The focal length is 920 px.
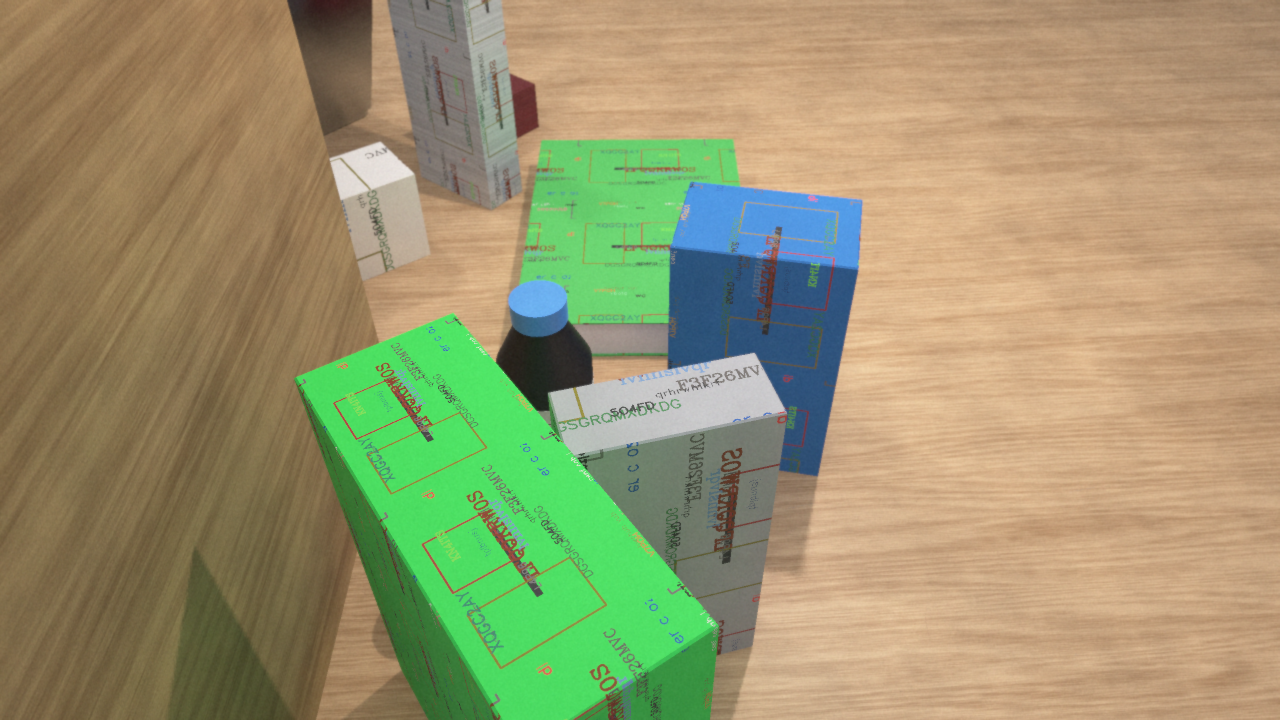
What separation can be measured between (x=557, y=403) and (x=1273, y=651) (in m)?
0.40

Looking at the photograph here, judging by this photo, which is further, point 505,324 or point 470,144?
point 470,144

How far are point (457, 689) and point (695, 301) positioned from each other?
25.7 cm

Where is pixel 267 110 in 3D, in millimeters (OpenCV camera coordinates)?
(-164, -110, 404)

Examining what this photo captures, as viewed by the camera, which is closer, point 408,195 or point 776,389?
point 776,389

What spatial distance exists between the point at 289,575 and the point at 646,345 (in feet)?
0.97

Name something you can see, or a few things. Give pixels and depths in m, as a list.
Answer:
- box (768, 296): 0.475 m

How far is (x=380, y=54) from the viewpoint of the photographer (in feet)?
3.28

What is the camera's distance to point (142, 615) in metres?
0.29

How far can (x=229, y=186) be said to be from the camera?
0.36 metres

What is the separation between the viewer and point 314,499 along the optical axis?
455 mm

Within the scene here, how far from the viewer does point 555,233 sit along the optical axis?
69.8 cm

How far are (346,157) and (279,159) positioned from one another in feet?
0.96

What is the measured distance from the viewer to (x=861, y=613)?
0.49 metres

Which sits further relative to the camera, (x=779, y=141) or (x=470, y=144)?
(x=779, y=141)

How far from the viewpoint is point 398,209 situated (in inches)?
27.11

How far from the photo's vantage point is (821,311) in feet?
1.56

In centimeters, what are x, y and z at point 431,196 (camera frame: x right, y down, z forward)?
(-18.0, -14.1, 79.3)
